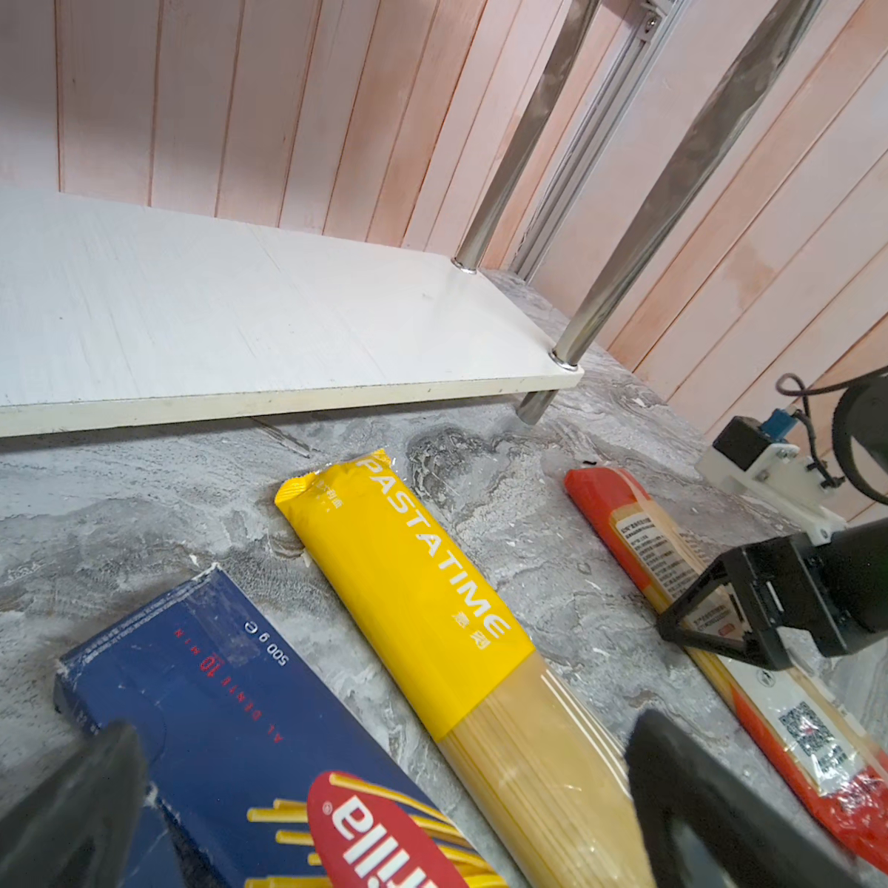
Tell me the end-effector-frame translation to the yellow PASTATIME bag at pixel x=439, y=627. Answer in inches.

You'd move 1.2 inches right, 3.9 inches down and 5.1 inches forward.

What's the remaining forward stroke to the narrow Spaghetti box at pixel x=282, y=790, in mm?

43 millimeters or so.

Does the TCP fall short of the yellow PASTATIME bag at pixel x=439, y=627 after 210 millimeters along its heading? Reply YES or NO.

NO

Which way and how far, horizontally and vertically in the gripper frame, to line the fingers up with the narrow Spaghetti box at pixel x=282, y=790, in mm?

To line the gripper up with the narrow Spaghetti box at pixel x=282, y=790 in its own frame, it should move 33 millimeters left and 83 millimeters down.

